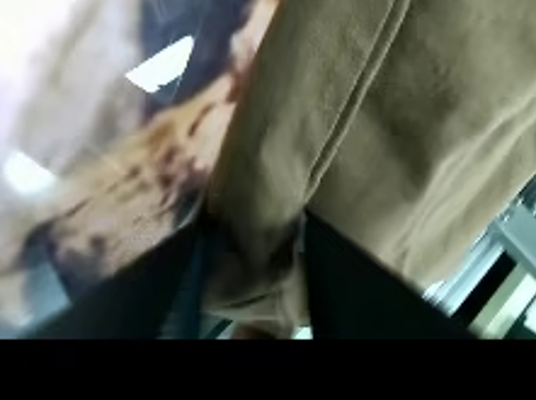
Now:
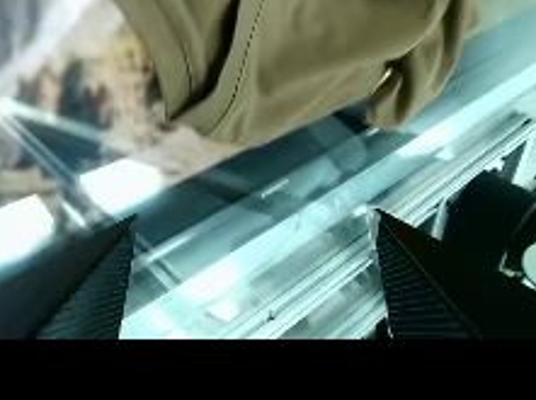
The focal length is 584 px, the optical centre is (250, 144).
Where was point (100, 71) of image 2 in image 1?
[91, 214]
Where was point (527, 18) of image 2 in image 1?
out of view
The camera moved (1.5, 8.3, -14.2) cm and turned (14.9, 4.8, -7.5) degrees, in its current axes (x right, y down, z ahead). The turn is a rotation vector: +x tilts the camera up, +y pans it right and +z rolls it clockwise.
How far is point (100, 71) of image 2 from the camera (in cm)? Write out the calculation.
In image 1: (91, 214)
Lens distortion: small
With the camera's turn undone = (91, 214) rotated by (-14.9, -4.8, 7.5) degrees = (6, 353)
Disparity in y = 353 - 71 = 282 px
Pixels from centre = 353 - 144 = 209 px
Depth = (focal length * move down - pixels from centre * move ahead) / disparity = (584 * 8.3 - 209 * (-14.2)) / 282 = (4847.2 - (-2967.8)) / 282 = 7815 / 282 = 27.7 cm
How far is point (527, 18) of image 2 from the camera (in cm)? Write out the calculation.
In image 1: out of view, so can't triangulate
Depth ~ 65.9 cm
